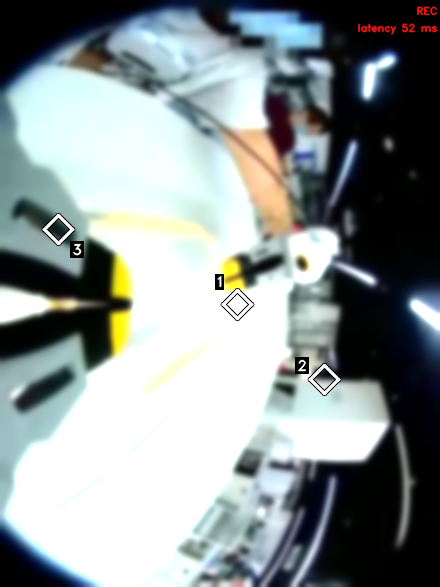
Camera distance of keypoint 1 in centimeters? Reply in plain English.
Depth: 54.2 cm.
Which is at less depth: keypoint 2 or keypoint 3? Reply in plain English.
Closer: keypoint 3
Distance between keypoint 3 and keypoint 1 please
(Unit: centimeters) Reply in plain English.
It comes to 51.1 cm.
